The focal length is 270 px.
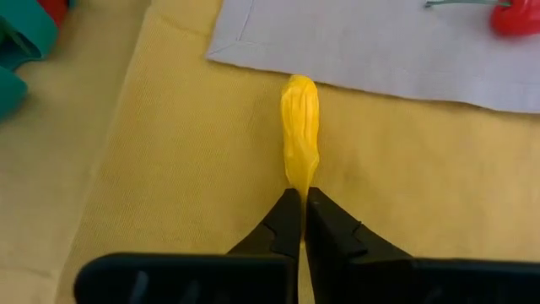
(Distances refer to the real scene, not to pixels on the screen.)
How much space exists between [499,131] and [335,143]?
0.246ft

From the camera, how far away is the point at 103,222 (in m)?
0.10

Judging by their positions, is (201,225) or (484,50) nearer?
(201,225)

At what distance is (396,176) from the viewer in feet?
0.37

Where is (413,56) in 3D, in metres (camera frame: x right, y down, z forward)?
(0.067, -0.047, 0.128)

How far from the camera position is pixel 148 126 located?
0.373ft

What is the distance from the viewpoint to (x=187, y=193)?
108 mm

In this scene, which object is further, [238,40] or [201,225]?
[238,40]

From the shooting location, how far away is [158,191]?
108 mm

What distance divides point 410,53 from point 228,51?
0.09 meters

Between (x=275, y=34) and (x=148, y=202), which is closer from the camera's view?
(x=148, y=202)

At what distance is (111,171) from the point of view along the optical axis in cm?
10.8

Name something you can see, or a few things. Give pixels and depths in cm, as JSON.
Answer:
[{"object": "teal basket", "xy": [20, 51], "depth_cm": 11.7}, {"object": "yellow cloth", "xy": [169, 169], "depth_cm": 11.0}, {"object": "small red cherry", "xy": [515, 19], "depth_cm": 12.4}, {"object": "pale mat", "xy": [380, 42], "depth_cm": 12.9}, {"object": "small yellow fruit", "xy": [300, 127], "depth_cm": 10.6}]

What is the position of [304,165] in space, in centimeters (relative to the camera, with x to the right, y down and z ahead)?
(1.2, 0.4, 10.4)

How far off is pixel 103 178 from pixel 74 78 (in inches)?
1.87

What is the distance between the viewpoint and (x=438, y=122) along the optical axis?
0.12 metres

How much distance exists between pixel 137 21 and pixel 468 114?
0.16 metres

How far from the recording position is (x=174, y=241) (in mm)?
103
